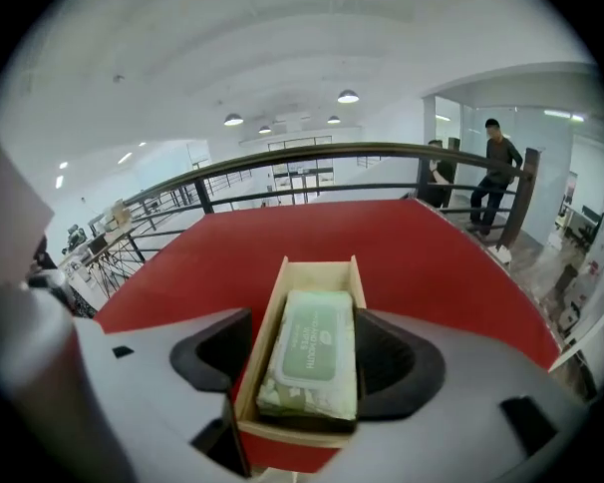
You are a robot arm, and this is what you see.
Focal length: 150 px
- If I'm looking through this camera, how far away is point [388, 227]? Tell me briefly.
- From the viewpoint of this photo, point [388, 227] is 47.5 cm away.
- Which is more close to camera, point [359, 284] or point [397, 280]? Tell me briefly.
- From the camera's viewpoint, the closer of point [359, 284] and point [397, 280] is point [359, 284].
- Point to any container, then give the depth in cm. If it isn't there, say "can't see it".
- [315, 277], 26.7 cm
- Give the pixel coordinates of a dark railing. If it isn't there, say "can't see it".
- [310, 156]
